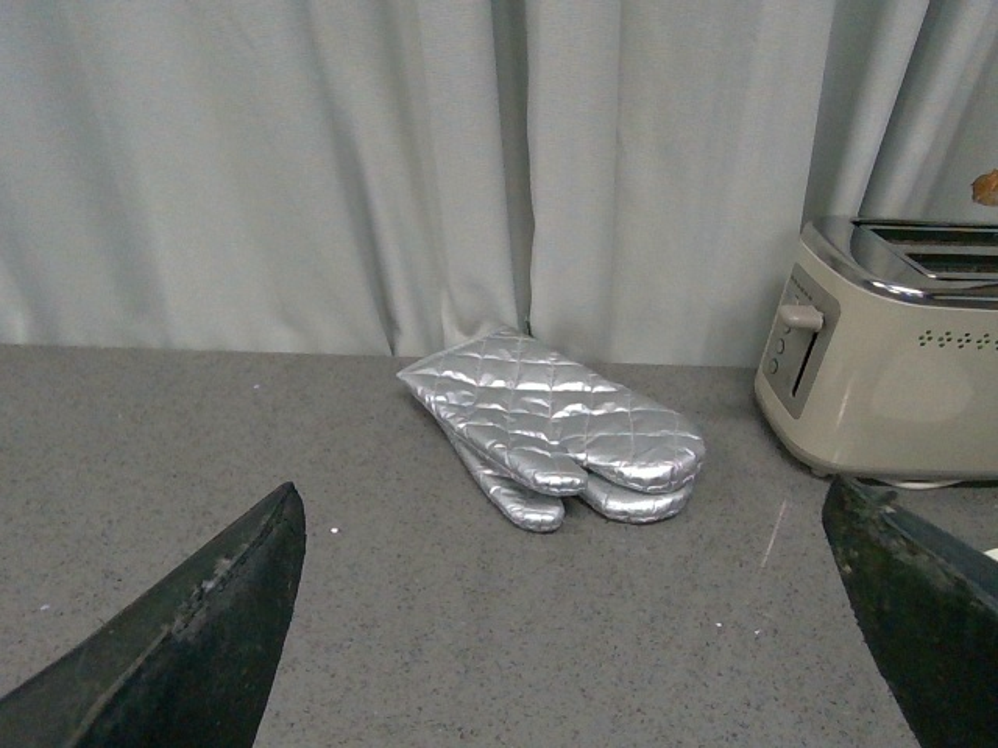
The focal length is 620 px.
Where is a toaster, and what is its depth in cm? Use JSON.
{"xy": [878, 373], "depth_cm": 46.9}
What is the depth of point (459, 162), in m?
0.563
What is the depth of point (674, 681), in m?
0.374
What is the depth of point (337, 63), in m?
0.535
